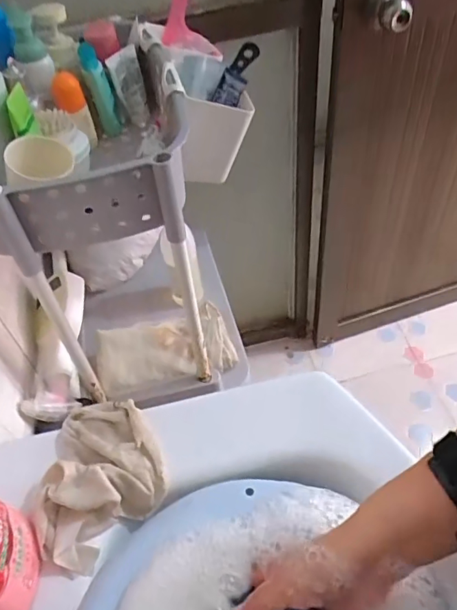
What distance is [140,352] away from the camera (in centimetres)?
83.7

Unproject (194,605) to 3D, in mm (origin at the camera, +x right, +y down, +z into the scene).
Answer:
(-27, 241, 392)

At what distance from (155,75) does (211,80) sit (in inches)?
4.05

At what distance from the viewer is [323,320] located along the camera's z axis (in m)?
1.48

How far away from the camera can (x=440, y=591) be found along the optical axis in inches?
15.47

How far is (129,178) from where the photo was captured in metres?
0.52

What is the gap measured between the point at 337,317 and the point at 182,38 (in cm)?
93.6

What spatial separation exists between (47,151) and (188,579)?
43.4cm

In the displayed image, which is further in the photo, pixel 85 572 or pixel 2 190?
pixel 2 190

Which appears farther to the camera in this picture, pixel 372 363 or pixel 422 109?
pixel 372 363

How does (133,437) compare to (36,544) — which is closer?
(36,544)

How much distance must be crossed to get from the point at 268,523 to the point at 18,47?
661 millimetres

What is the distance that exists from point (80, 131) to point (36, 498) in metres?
0.47

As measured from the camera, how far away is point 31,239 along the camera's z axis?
54.1cm

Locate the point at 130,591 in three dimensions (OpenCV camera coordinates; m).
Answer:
(-0.079, 0.230, 0.394)

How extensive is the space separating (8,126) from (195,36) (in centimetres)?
36.2

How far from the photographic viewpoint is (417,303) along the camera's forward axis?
152.6cm

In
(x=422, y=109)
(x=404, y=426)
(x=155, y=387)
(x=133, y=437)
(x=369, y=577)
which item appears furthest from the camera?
(x=404, y=426)

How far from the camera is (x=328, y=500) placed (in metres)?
0.43

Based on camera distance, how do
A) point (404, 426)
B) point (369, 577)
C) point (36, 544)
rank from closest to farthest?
point (369, 577) < point (36, 544) < point (404, 426)

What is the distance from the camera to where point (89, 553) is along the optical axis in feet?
1.40

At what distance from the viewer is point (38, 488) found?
44.8 centimetres

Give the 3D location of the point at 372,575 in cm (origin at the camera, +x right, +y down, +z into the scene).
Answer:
(10.1, 19.1, 34.5)
